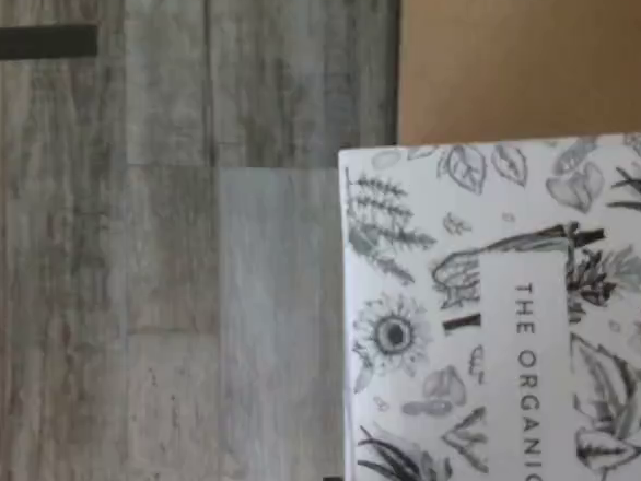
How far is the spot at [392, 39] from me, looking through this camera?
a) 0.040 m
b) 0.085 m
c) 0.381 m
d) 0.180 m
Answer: c) 0.381 m
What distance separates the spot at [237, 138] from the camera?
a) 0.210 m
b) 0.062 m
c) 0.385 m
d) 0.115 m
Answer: c) 0.385 m
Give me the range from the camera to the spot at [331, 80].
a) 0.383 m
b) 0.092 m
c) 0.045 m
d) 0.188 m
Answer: a) 0.383 m
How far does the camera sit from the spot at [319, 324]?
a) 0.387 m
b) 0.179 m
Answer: a) 0.387 m
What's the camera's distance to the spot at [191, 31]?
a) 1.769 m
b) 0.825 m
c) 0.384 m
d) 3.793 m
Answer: c) 0.384 m
